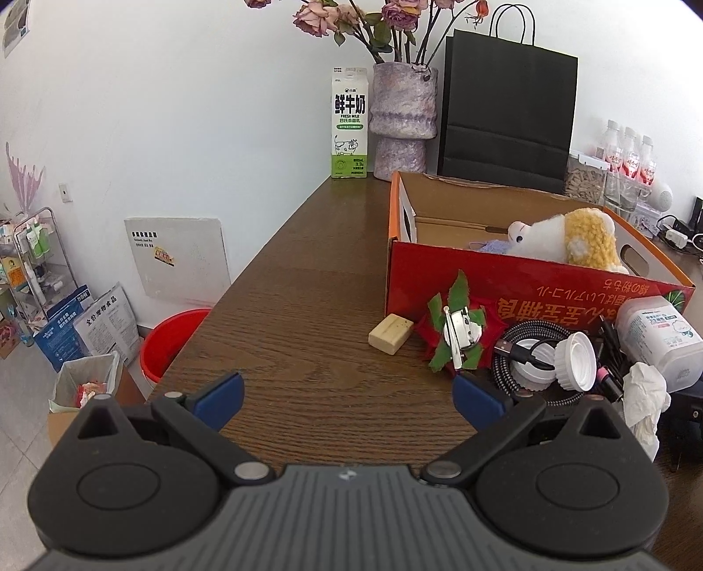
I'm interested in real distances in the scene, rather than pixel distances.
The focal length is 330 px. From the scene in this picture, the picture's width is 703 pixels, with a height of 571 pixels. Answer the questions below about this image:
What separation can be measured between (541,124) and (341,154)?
40.7 centimetres

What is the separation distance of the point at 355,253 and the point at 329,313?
0.378ft

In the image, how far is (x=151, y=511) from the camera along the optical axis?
4.0 cm

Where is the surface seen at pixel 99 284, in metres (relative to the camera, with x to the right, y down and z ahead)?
(-1.126, -0.042, 1.172)

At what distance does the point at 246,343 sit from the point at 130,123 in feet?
3.120

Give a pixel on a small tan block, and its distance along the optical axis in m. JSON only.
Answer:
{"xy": [390, 332], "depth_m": 0.240}

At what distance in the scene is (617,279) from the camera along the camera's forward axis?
207mm

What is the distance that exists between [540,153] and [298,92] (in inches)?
21.30

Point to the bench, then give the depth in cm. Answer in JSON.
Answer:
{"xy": [280, 307], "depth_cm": 28.5}

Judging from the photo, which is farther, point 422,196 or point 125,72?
point 125,72

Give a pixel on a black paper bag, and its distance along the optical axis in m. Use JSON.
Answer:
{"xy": [505, 110], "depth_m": 0.495}

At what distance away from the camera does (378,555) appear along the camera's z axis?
38mm

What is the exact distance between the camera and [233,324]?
265 millimetres

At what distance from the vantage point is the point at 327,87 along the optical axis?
0.632 meters

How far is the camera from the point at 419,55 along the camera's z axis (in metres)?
0.469

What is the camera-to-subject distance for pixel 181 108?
0.702m

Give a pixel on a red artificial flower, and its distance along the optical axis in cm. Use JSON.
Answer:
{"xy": [456, 333], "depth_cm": 21.4}

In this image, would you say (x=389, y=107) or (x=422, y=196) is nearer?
(x=422, y=196)

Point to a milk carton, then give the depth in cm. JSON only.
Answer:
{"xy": [349, 128], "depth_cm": 59.1}

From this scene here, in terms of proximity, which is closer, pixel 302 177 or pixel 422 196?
pixel 422 196

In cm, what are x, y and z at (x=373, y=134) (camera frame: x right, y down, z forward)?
(5.0, -32.5, 61.3)

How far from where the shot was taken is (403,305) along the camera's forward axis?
0.256m
